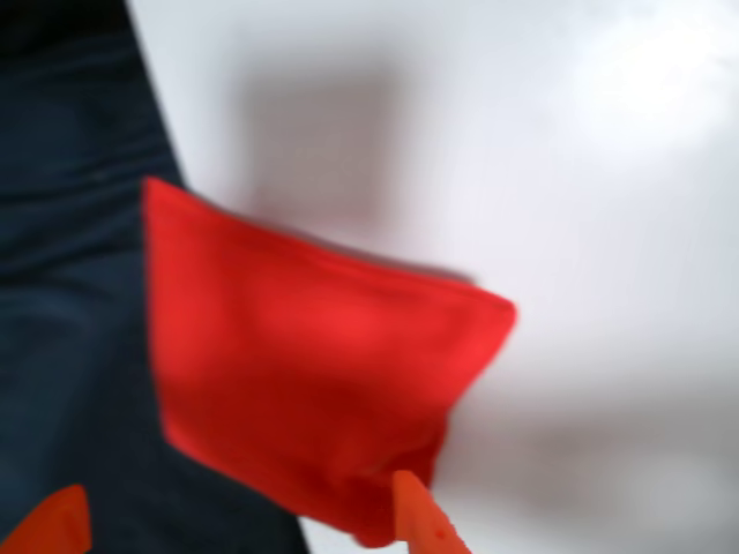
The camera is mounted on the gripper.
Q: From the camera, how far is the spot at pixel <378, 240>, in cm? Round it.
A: Roughly 13 cm from the viewpoint.
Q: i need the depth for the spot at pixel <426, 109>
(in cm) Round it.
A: Somewhere near 11 cm.
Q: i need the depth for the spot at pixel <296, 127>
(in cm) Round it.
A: About 12 cm from the camera.
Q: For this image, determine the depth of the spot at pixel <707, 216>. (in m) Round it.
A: It's roughly 0.11 m from the lens.
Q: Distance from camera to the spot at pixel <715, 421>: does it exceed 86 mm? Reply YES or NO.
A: YES
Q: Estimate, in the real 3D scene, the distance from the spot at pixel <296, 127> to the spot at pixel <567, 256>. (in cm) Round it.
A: About 9 cm, straight-line.
